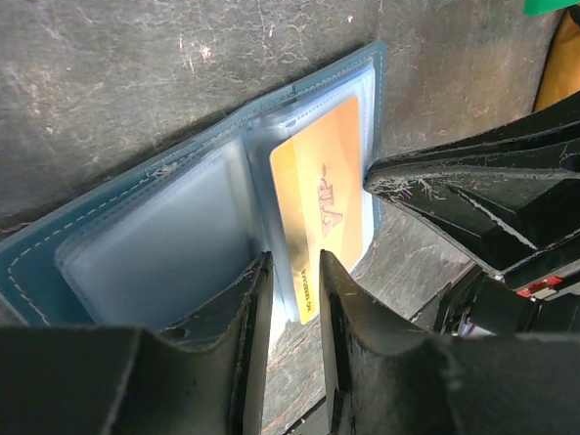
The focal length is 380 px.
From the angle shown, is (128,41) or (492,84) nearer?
(128,41)

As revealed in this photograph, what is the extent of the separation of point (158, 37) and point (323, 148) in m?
0.067

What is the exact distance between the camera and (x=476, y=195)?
0.167m

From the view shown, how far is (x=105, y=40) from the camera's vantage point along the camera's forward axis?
0.291ft

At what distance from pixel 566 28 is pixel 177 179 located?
485 millimetres

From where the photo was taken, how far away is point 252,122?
12.6 centimetres

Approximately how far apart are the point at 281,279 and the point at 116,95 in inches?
3.59

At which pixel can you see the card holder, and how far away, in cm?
(157,242), 10.9 cm

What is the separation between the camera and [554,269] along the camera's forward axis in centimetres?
16.2

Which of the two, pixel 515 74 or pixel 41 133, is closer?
pixel 41 133

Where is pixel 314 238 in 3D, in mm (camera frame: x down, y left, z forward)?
(8, -10, 156)

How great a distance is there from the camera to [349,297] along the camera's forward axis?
9.8 centimetres

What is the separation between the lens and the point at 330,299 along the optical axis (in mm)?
100

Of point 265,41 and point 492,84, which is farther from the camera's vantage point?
point 492,84

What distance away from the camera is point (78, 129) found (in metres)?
0.091

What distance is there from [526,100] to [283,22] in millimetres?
399

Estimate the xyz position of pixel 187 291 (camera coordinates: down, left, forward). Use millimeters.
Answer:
(24, 33, 123)

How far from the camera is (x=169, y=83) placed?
104 mm
